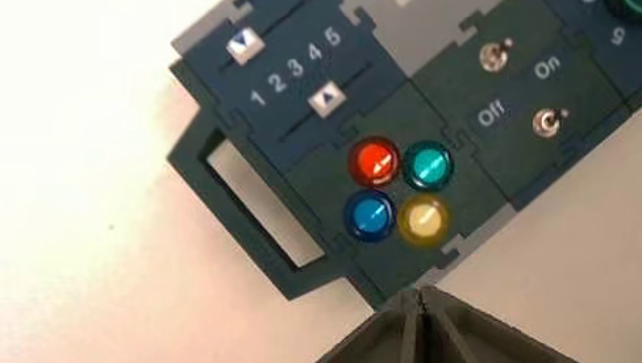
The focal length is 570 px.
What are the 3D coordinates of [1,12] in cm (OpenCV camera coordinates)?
(-23.4, -12.5, 45.4)

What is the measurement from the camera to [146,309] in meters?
0.446

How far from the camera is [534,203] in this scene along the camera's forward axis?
0.435 m

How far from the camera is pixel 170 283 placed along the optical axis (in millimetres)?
445

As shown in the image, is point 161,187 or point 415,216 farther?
point 161,187

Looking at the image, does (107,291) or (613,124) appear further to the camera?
(107,291)

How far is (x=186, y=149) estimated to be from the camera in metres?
0.358

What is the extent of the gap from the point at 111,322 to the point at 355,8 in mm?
295

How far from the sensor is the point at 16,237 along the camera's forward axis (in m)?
0.451

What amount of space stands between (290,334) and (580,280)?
0.235 m

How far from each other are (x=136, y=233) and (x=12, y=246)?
0.092 m

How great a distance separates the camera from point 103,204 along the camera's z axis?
0.448 meters

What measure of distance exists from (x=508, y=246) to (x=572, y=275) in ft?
0.191

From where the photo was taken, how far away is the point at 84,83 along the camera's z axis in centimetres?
45.0

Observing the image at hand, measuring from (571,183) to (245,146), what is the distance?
10.13 inches

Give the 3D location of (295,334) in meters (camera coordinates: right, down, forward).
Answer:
(-0.019, 0.119, 0.441)

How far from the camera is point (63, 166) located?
1.476 ft

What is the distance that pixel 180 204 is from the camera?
1.462 ft

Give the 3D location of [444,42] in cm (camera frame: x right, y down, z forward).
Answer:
(7.8, -8.7, 35.3)

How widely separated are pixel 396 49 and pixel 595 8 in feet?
0.427

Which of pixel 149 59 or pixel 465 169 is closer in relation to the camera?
pixel 465 169
